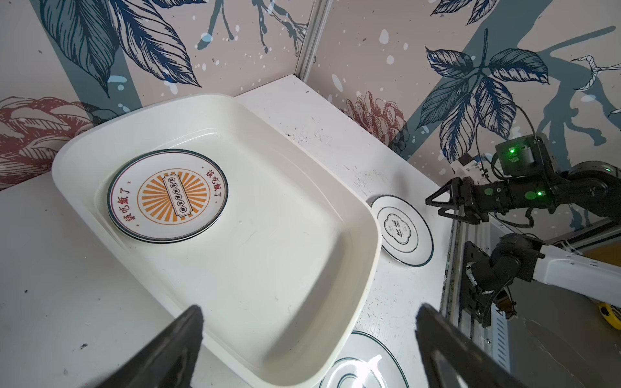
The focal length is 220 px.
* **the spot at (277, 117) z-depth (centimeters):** 63.9
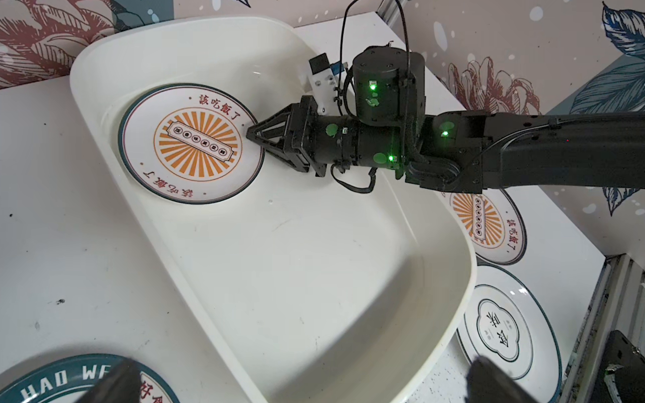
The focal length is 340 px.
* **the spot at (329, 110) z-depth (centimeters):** 43.0
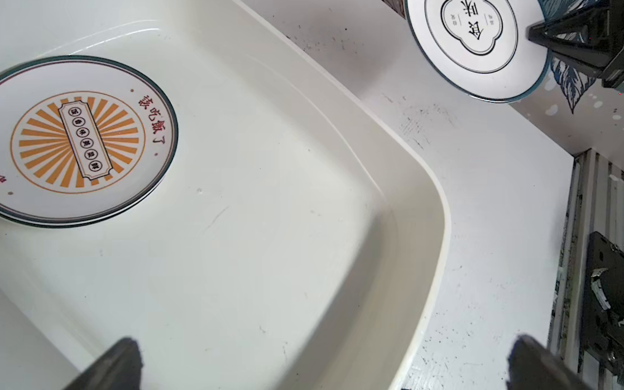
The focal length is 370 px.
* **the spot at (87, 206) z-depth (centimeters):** 34.5
